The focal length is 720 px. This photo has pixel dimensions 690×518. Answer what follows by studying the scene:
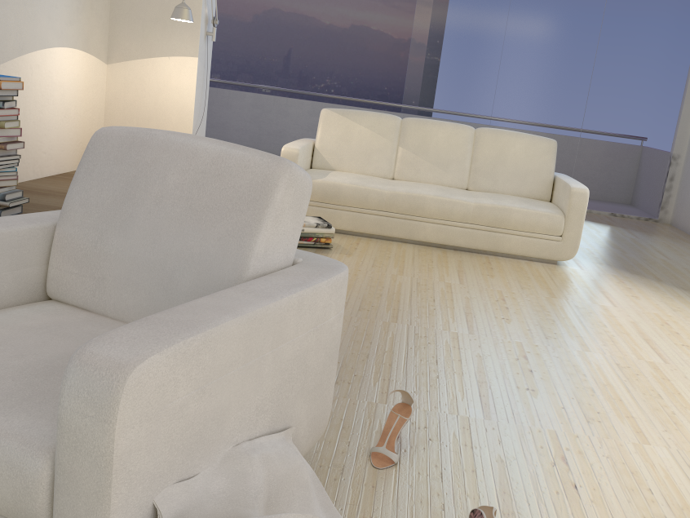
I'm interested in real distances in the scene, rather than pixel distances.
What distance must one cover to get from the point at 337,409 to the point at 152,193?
3.20ft

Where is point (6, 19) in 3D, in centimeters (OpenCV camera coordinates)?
(-197, -139, 425)

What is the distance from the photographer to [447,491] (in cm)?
197

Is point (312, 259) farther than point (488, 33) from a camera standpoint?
No

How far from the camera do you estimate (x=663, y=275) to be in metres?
5.16

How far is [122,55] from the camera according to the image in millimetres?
5605

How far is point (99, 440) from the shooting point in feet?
3.85

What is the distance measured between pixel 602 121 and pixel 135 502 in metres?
7.53

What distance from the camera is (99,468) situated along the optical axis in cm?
118

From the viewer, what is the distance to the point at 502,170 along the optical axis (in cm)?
548

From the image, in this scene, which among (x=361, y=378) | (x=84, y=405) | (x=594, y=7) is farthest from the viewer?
(x=594, y=7)

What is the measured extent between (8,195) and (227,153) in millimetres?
2365

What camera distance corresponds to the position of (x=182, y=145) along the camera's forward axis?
72.9 inches

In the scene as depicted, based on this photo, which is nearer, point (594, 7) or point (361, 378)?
point (361, 378)

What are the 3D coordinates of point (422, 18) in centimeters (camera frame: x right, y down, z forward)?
(83, -260, 777)

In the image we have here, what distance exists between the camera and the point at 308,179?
6.07ft

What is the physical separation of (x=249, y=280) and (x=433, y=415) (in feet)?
3.30

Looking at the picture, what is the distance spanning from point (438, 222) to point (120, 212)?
11.2 ft

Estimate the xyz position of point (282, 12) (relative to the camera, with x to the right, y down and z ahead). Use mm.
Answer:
(-1094, -4326, 12683)

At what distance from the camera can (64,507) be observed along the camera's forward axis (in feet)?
4.05

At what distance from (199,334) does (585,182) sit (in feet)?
24.1

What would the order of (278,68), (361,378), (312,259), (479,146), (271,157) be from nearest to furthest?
1. (271,157)
2. (312,259)
3. (361,378)
4. (479,146)
5. (278,68)

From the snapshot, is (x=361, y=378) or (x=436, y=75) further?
(x=436, y=75)
